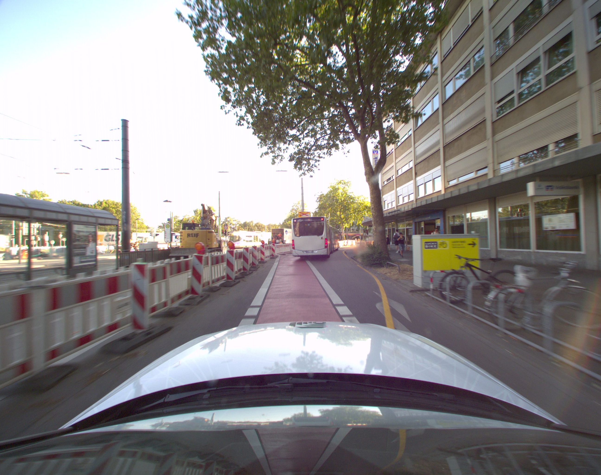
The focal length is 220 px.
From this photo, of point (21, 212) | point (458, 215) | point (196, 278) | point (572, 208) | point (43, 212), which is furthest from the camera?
point (458, 215)

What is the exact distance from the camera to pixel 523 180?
8.13 metres

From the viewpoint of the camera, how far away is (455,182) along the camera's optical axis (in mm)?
14039

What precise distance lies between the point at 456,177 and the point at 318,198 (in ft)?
120

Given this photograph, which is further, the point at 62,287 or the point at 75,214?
the point at 75,214

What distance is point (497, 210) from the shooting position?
11071 mm

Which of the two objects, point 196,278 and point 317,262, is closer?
point 196,278

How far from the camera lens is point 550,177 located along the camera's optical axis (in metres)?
7.72

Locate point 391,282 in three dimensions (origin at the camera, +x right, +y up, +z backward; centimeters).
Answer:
(295, -156, -765)

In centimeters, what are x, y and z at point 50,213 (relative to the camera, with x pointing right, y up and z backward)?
(-920, 82, -814)

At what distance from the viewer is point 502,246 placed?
436 inches

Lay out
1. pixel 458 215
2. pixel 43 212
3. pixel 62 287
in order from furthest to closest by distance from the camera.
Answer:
pixel 458 215 → pixel 43 212 → pixel 62 287

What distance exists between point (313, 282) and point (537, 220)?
396 inches

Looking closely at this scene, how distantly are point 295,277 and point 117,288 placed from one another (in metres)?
6.09

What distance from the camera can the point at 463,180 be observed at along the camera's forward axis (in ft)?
43.9

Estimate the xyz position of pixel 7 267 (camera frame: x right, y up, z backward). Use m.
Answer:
(-19.95, -2.06, -15.12)

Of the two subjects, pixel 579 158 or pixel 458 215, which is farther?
pixel 458 215

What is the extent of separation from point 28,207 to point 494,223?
62.6ft

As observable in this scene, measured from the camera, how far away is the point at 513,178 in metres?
7.78

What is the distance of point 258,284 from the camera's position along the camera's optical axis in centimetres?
772

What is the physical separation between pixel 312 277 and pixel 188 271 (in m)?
4.81

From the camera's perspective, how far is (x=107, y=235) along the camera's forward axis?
10784 millimetres

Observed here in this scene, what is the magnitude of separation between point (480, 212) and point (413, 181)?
7070 millimetres
